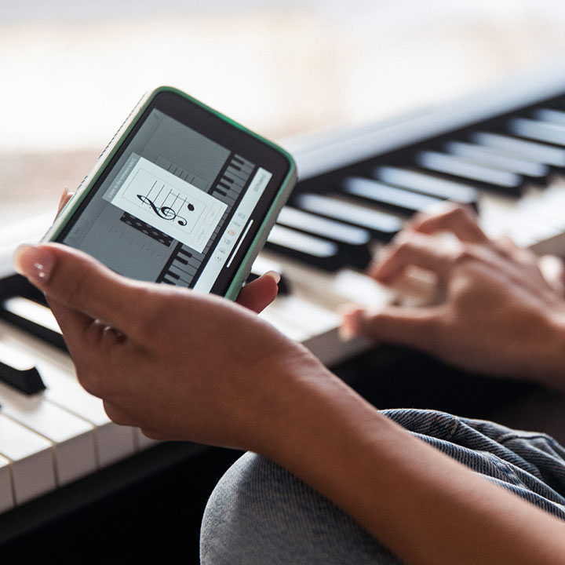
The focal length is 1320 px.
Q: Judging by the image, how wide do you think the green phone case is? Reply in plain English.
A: The width of the green phone case is 86mm.
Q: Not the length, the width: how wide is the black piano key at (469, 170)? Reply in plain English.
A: For the black piano key at (469, 170), the width is 13mm.
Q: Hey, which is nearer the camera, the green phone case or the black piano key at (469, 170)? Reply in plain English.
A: Of the two, the green phone case and the black piano key at (469, 170), the one nearest the camera is the green phone case.
